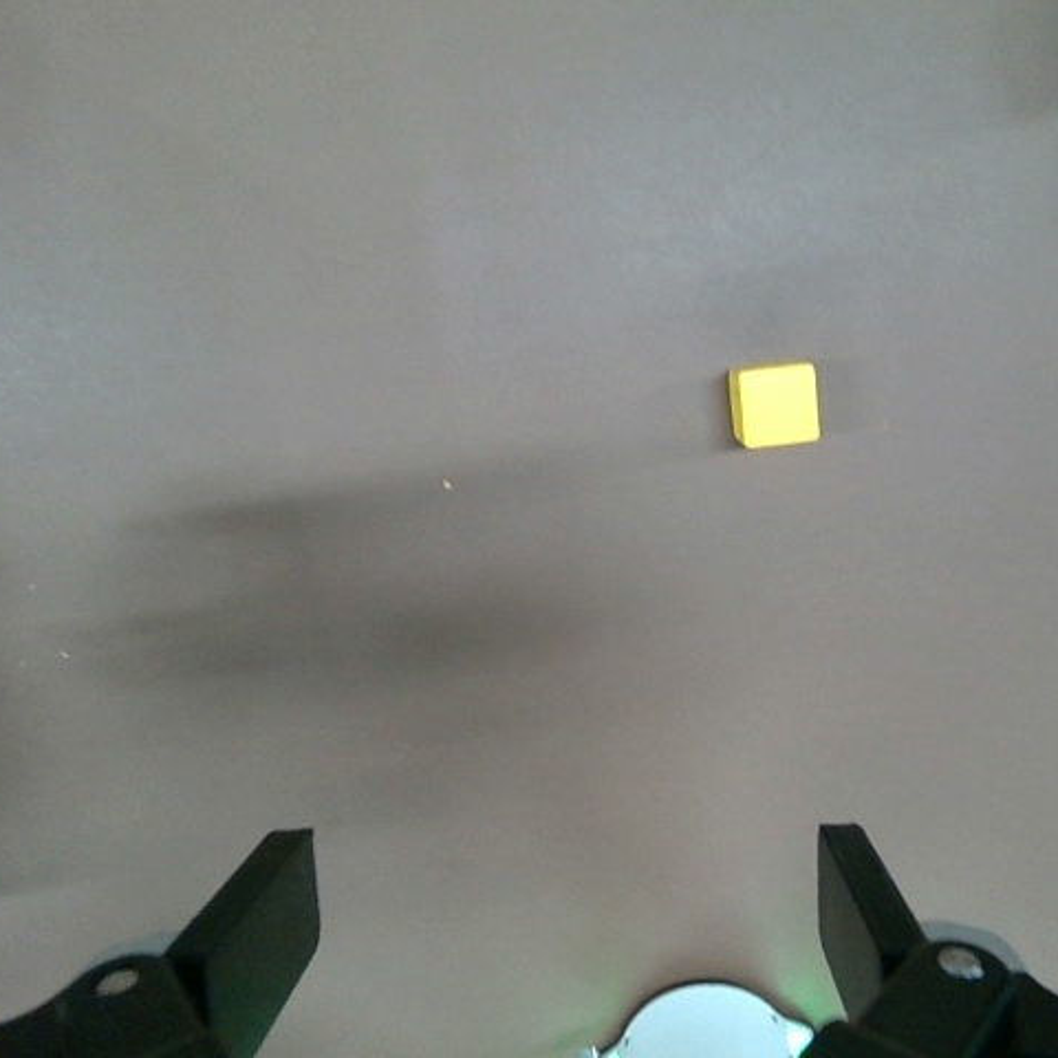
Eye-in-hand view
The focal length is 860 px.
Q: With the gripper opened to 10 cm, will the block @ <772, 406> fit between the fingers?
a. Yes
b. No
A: a.
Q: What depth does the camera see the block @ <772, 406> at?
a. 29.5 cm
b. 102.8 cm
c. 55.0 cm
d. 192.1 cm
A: c.
